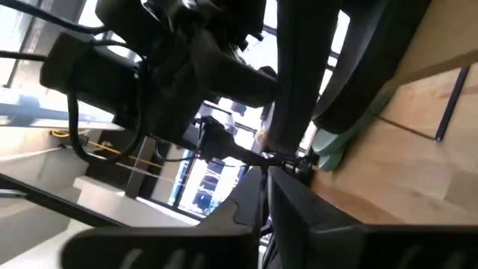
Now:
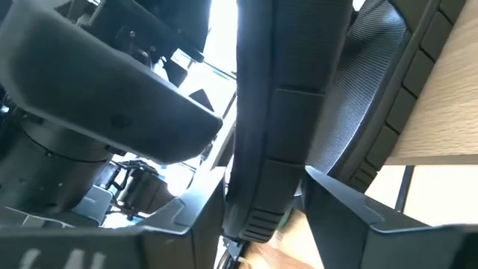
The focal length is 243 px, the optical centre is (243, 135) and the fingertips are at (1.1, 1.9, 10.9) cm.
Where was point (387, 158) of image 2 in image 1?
[384, 83]
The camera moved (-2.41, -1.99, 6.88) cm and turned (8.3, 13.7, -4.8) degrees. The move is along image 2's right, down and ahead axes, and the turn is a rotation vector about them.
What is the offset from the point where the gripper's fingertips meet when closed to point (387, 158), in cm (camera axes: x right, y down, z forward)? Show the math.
In image 1: (384, 83)
Lens distortion: small
Without the rotation = (384, 83) rotated by (-8.3, -13.7, 4.8) degrees = (315, 131)
Shift in x = 315 - 387 = -72 px
Pixels from centre = 315 - 243 = 72 px
Depth = (focal length * move right - pixels from centre * move ahead) / shift = (243 * (-2.41) - 72 * 6.88) / (-72) = (-585.63 - 495.36) / (-72) = -1080.99 / (-72) = 15.0 cm
Right of the camera = (x - centre x) * depth / focal length = (387 - 243) * 15.0 / 243 = 8.9 cm
Down from the camera = (y - centre y) * depth / focal length = (158 - 135) * 15.0 / 243 = 1.4 cm
From the fingertips = (right, down, depth) - fingertips = (8.9, 1.4, 15.0) - (1.1, 1.9, 10.9) = (7.8, -0.5, 4.1) cm
Between the fingers? no
